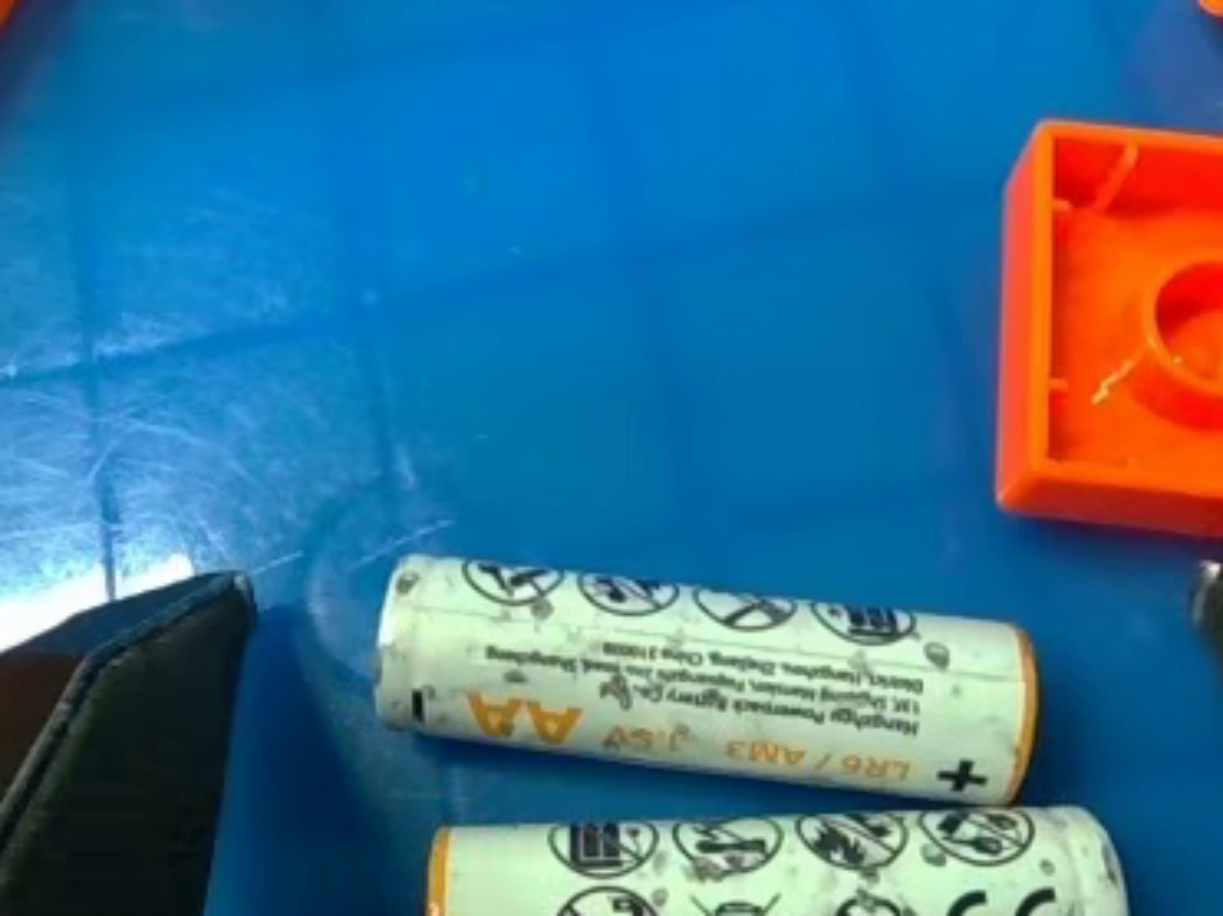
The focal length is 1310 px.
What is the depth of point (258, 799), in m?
0.103
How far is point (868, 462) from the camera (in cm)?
10.8
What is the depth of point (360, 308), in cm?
11.4
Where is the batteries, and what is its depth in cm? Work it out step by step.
Position in the image: (707, 673)
Edge pixels: (376, 641), (1038, 719)
Size in pixels = sqrt((1038 - 376)^2 + (719 - 641)^2) = 667 px
True size: about 4.8 cm
Depth = focal length * true size / size in pixels = 1310 * 4.8 / 667 = 9.4 cm
